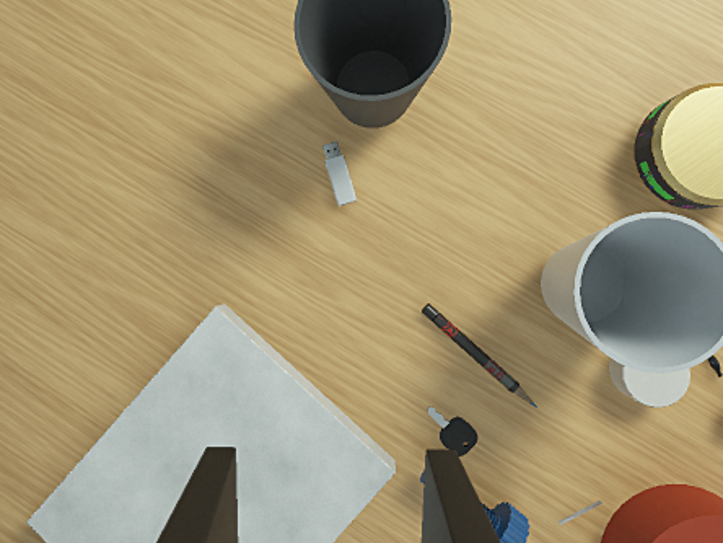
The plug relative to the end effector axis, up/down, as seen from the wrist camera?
4.4 centimetres up
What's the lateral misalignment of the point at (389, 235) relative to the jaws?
4.3 centimetres right
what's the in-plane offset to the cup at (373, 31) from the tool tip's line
2.9 centimetres right and 14.8 centimetres up
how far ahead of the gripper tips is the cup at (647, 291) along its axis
26.0 centimetres
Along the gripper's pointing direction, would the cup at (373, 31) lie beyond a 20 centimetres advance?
Yes
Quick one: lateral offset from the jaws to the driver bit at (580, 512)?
18.0 centimetres right
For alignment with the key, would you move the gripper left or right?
Right
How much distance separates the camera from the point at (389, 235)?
41.1 centimetres
